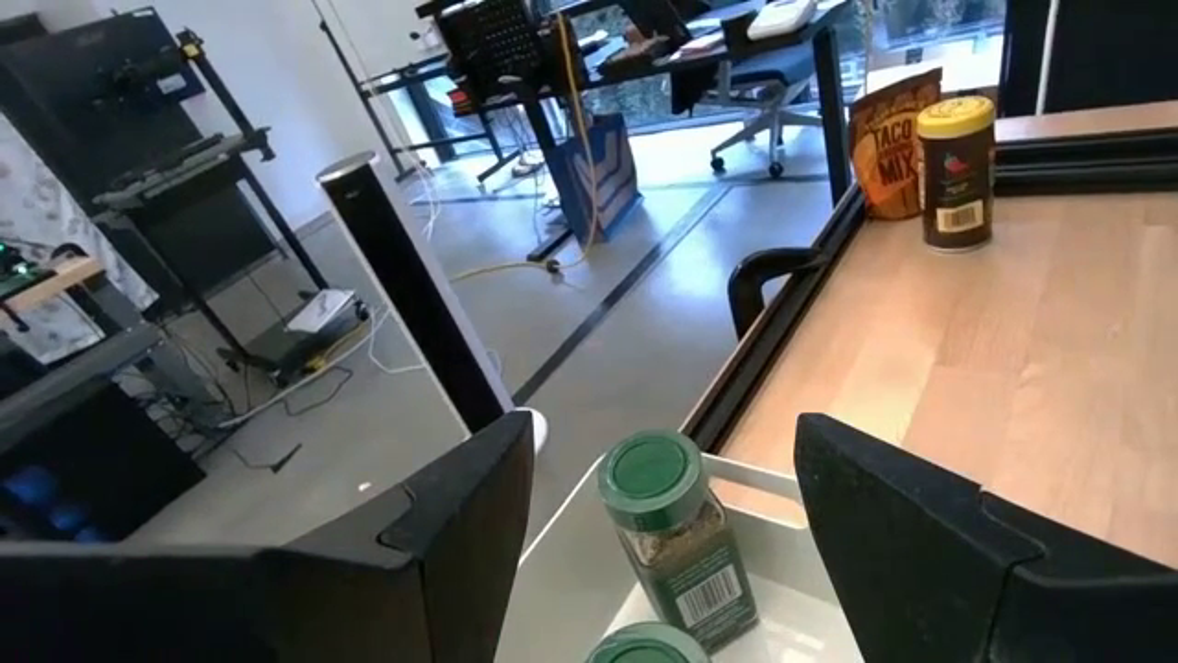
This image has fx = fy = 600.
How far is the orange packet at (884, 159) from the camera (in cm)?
49.7
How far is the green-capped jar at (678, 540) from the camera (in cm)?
24.4
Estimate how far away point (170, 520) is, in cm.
213.2
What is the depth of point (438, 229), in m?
3.819
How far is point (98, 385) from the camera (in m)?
2.099
